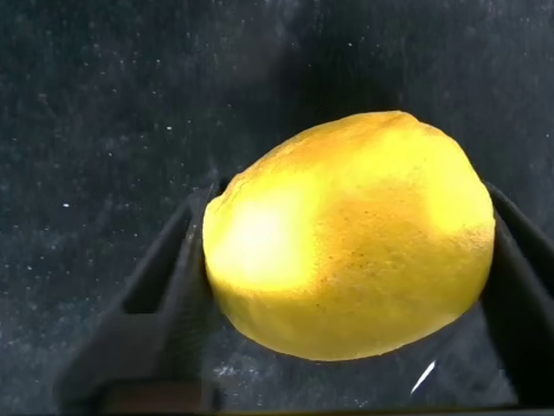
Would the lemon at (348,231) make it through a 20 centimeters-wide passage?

yep

